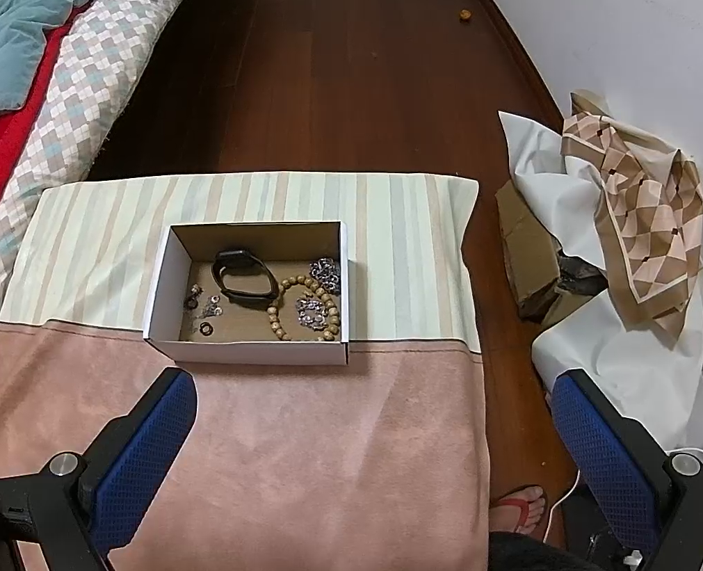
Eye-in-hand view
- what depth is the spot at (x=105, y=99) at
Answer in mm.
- 609 millimetres
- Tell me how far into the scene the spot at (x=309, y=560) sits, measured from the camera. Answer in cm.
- 32.8 centimetres
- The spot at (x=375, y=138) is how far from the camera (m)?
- 1.142 metres
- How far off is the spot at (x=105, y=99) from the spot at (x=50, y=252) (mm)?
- 316 millimetres
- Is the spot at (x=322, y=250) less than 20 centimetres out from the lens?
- no
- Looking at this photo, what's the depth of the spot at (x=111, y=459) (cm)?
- 7.5 centimetres
